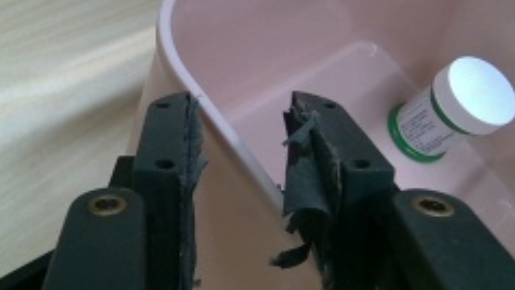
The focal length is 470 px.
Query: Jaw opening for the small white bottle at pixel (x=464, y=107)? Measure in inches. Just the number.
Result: 1.4
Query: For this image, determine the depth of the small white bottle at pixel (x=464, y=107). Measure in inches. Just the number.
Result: 9.1
